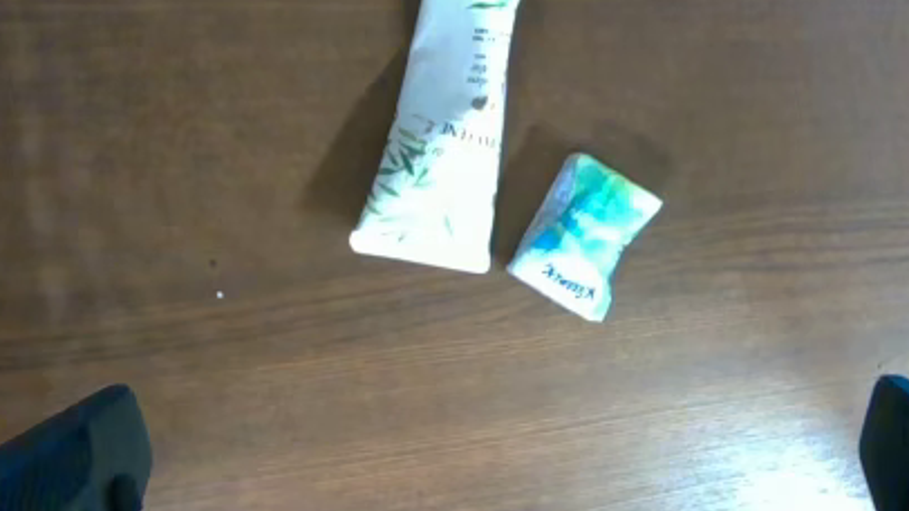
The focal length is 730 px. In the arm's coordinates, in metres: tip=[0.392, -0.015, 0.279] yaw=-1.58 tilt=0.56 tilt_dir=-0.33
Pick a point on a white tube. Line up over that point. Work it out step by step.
White tube: at (426, 223)
Spot straight below the gripper: (398, 270)
Error right in the picture: about 0.012 m
Error up in the picture: about 0.025 m
Picture right, in the arm's axes = (cos(yaw), sin(yaw)) = (cos(-1.58), sin(-1.58)) = (-0.009, -1.000)
Picture up, in the arm's axes = (-sin(yaw), cos(yaw)) = (1.000, -0.009)
Move = error right * picture right + error up * picture up = 0.012 * (-0.009, -1.000) + 0.025 * (1.000, -0.009) = (0.025, -0.012) m
Goal = tip + move = (0.392, -0.015) + (0.025, -0.012) = (0.417, -0.027) m
Distance to move = sqrt(0.025^2 + (-0.012)^2) = 0.028 m
Lined up before moving (within 0.02 m)? 0.028 >= 0.02, so no
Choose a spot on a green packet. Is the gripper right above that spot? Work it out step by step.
Green packet: at (594, 211)
Spot straight below the gripper: (398, 270)
Error right in the picture: about 0.095 m
Error up in the picture: about 0.031 m
Picture right, in the arm's axes = (cos(yaw), sin(yaw)) = (cos(-1.58), sin(-1.58)) = (-0.009, -1.000)
Picture up, in the arm's axes = (-sin(yaw), cos(yaw)) = (1.000, -0.009)
Move = error right * picture right + error up * picture up = 0.095 * (-0.009, -1.000) + 0.031 * (1.000, -0.009) = (0.030, -0.095) m
Goal = tip + move = (0.392, -0.015) + (0.030, -0.095) = (0.422, -0.110) m
Distance to move = sqrt(0.030^2 + (-0.095)^2) = 0.100 m
Lined up (within 0.02 m)? 0.100 >= 0.02, so no
